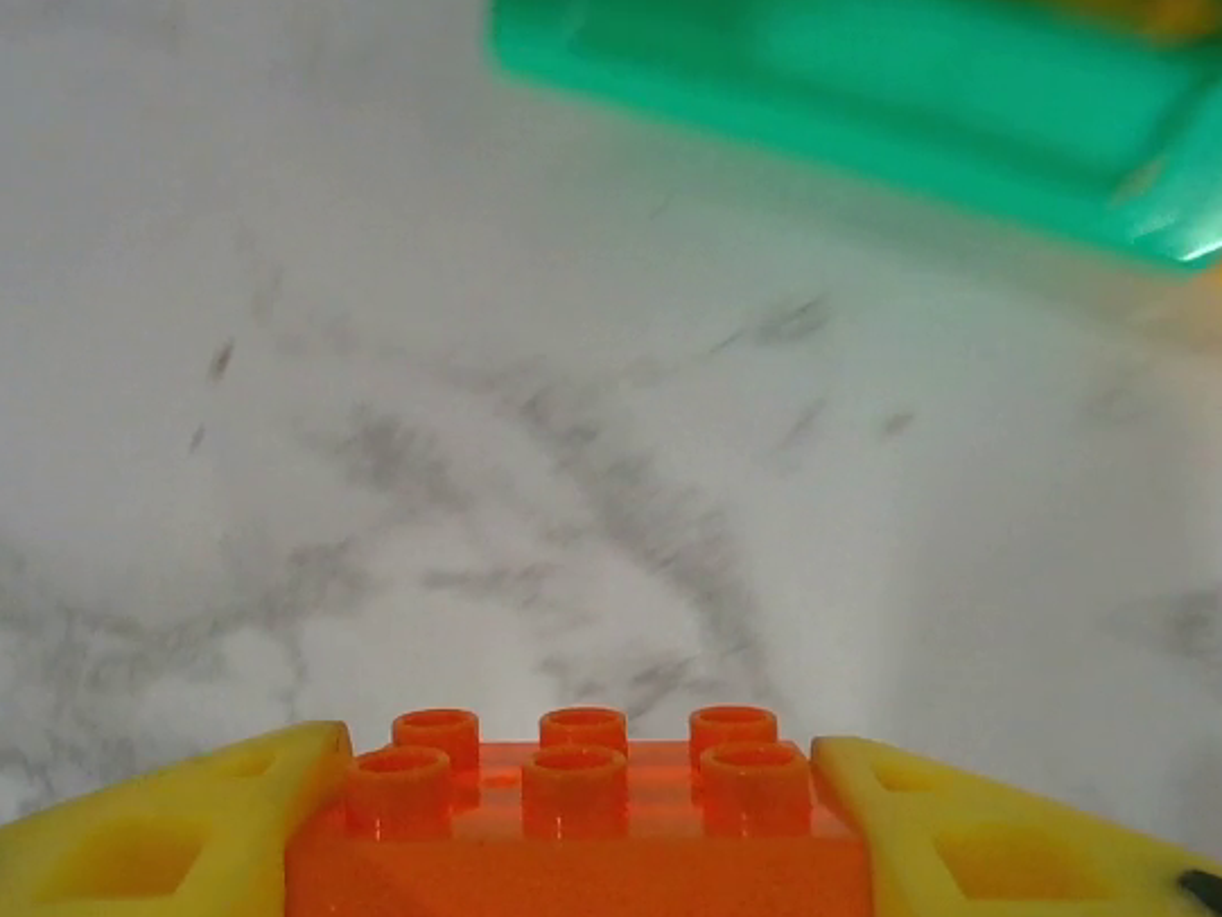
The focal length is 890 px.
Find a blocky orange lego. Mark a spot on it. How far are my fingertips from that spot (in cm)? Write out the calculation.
Where the fingertips would meet: at (578, 781), depth ≈ 9.3 cm
Blocky orange lego: at (570, 850), depth ≈ 7.7 cm
Ahead = object depth − fingertip depth = 7.7 − 9.3 = -1.6 cm
Right of the fingertips ≈ -0.1 cm
Down from the fingertips ≈ 0.0 cm
Total distance = √(ahead² + right² + down²) = √((-1.6)² + (-0.1)² + 0.0²) = 1.6 cm
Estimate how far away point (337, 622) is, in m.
0.173
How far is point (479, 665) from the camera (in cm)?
16.7
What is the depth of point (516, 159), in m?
0.182
